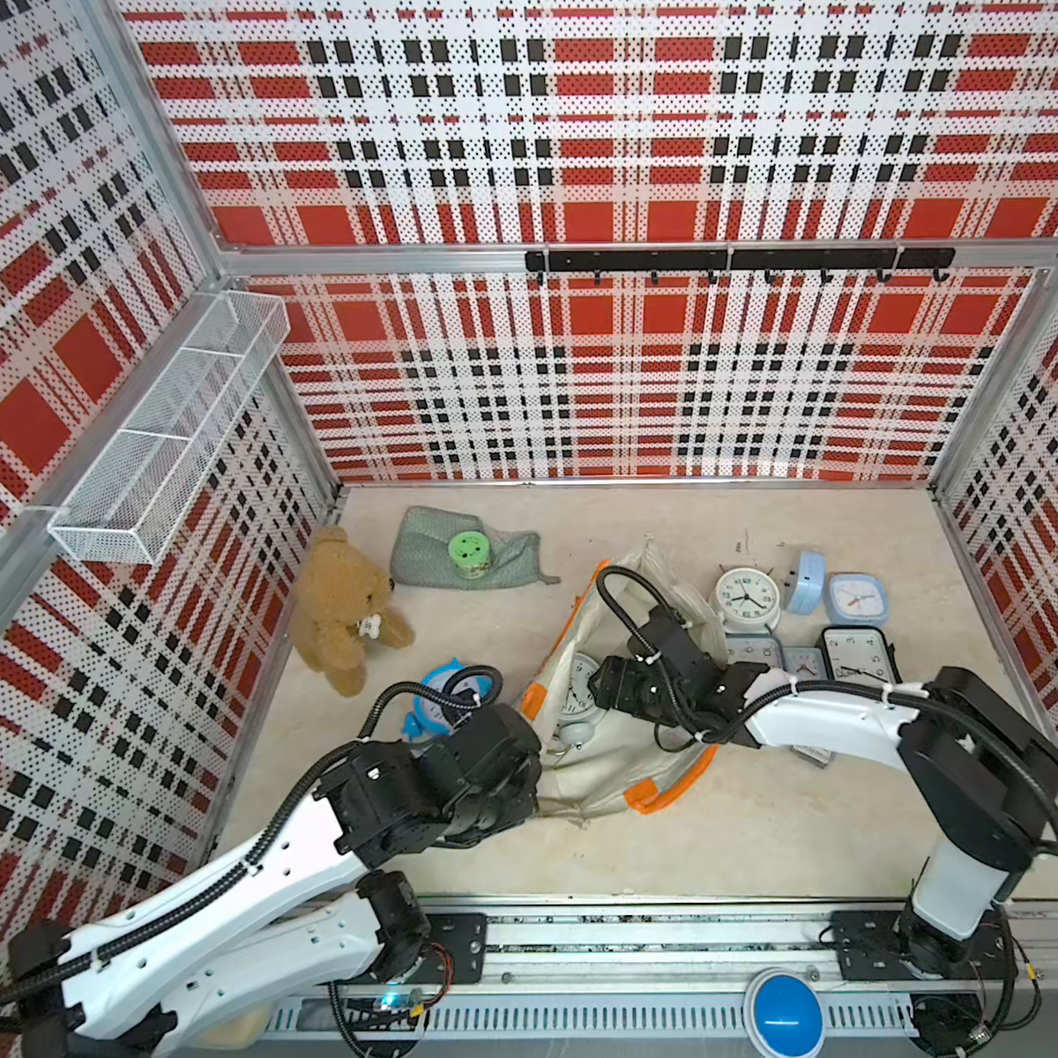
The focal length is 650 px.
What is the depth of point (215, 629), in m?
0.927
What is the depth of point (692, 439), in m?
1.228
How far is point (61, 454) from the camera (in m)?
0.668
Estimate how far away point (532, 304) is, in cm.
99.1
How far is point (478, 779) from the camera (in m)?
0.550
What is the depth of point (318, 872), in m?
0.456
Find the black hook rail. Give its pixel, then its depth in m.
(885, 260), 0.895 m
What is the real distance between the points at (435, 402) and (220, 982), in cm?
86.8
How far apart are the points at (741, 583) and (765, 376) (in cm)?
36.4
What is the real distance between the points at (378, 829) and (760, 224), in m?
0.863
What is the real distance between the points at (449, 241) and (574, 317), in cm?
21.3
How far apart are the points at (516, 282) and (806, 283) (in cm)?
43.3
